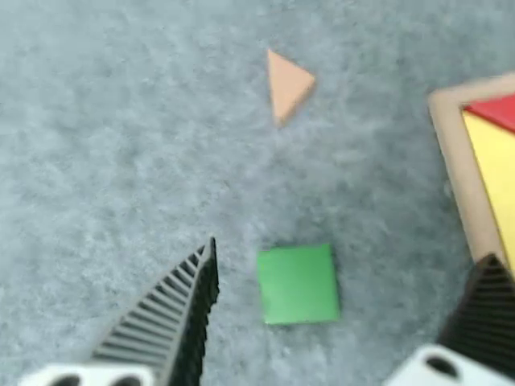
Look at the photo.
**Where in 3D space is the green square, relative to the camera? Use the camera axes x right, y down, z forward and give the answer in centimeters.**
[1.7, 3.5, 16.8]

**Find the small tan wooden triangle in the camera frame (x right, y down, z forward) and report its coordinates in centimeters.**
[1.8, -6.1, 18.6]

